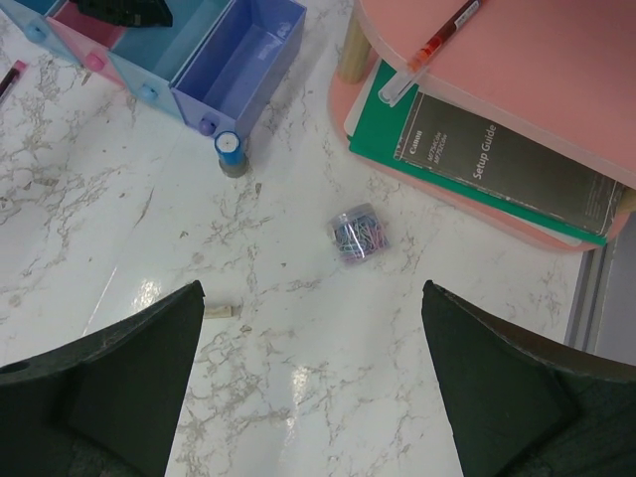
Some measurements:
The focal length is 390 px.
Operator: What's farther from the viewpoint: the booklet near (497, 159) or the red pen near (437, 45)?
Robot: the booklet
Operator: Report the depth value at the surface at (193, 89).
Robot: around 42.6cm
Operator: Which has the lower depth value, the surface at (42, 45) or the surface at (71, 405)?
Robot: the surface at (71, 405)
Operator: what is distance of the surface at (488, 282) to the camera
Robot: around 46.2cm
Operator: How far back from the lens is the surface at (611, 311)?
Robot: around 50.4cm
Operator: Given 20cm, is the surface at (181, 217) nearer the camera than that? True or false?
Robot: false
